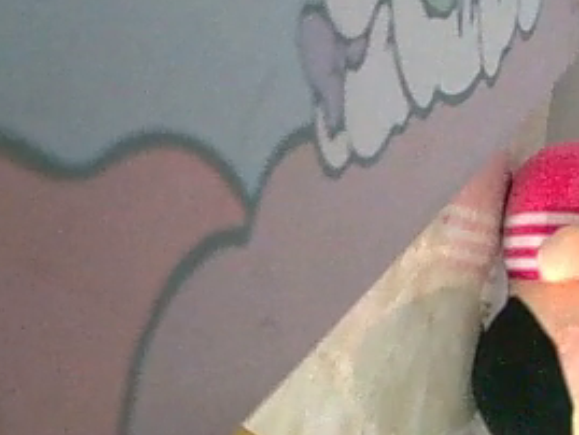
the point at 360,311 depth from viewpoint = 11.9 inches
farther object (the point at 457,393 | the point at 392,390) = the point at 457,393
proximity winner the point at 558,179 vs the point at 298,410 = the point at 298,410
